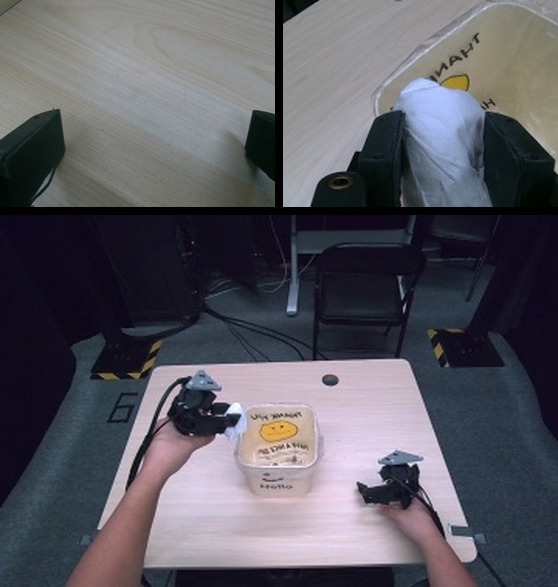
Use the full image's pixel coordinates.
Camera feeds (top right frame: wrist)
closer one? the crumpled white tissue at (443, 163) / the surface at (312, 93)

the crumpled white tissue at (443, 163)

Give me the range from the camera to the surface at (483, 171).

101 millimeters

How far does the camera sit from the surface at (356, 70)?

405 millimeters

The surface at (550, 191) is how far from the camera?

73 millimeters

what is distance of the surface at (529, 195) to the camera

74 millimeters

